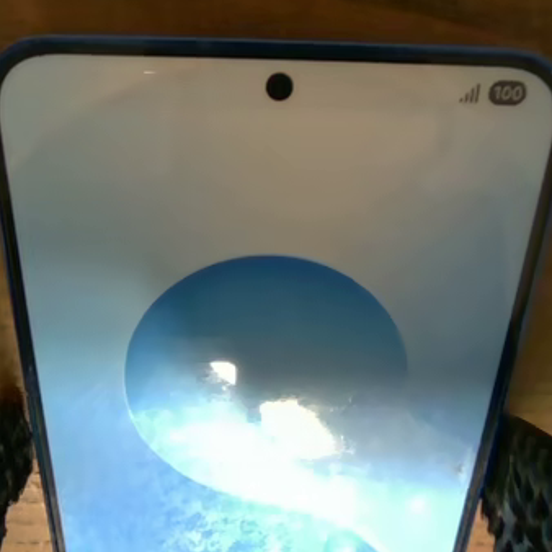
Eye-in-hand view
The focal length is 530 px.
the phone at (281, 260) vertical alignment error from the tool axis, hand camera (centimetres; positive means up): 4.0
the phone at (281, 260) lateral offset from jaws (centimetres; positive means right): 0.5
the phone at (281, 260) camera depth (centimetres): 7.4
